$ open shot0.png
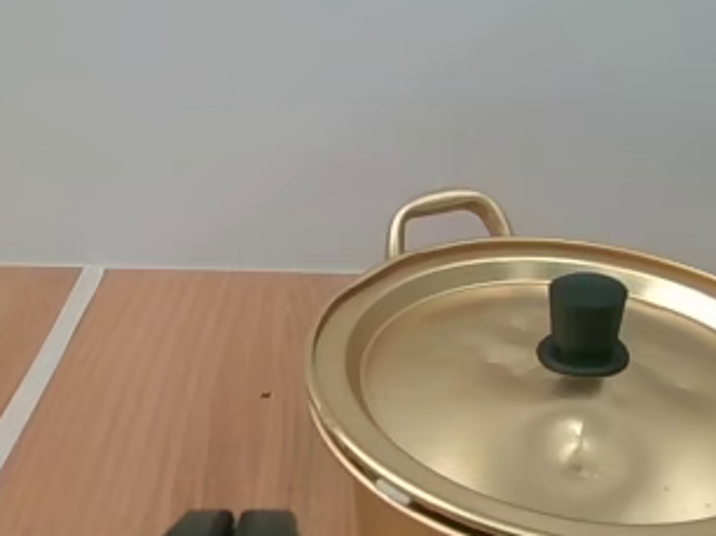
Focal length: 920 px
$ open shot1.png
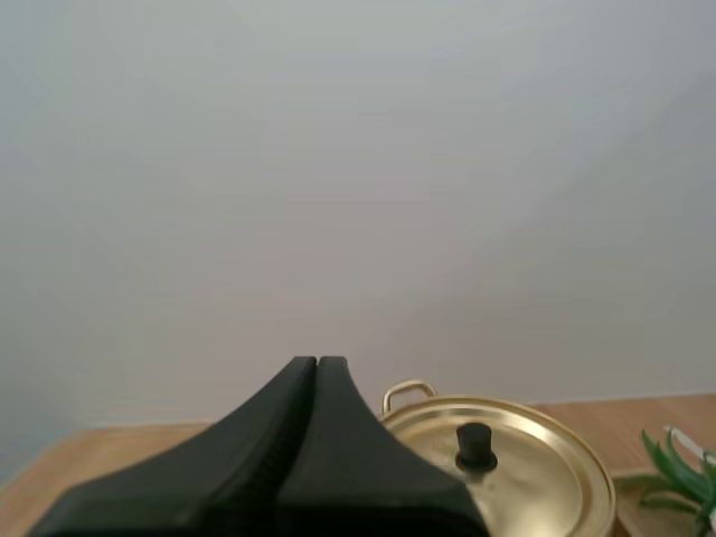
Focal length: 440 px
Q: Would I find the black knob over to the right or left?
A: right
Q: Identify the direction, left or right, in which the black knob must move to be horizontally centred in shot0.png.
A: left
